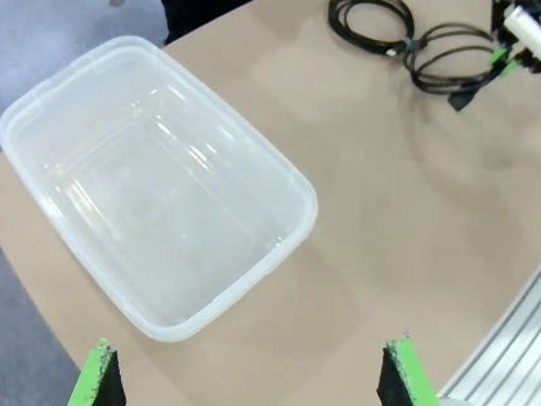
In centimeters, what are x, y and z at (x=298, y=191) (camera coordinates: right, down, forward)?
(2.6, -1.1, 44.6)

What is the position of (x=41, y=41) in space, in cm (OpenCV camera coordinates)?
(-104.0, -76.0, 189.4)

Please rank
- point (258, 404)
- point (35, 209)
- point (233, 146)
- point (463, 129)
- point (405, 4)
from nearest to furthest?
point (258, 404)
point (233, 146)
point (35, 209)
point (463, 129)
point (405, 4)

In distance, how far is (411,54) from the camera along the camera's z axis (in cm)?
69.1

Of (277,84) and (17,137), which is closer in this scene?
(17,137)

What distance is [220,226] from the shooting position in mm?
541

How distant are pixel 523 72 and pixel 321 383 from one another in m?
0.633

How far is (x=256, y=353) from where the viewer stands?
1.578 feet

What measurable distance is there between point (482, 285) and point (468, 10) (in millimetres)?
544

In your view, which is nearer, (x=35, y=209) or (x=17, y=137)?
(x=17, y=137)

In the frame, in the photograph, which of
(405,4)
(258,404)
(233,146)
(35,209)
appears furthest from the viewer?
(405,4)

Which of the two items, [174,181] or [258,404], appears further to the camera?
[174,181]

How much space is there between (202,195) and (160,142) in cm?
9.5

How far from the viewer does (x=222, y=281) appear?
1.677 feet

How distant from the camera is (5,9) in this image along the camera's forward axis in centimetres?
199.9

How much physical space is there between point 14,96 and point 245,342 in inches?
68.88

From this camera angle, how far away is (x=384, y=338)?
49.8 cm

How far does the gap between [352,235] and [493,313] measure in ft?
0.672

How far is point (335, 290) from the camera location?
20.47 inches

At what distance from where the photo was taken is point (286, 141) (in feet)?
1.995

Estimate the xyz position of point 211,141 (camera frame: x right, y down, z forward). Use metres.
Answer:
(-0.067, -0.072, 0.533)

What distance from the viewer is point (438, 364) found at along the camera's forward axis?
1.601ft

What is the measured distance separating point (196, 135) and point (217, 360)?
26.2 cm
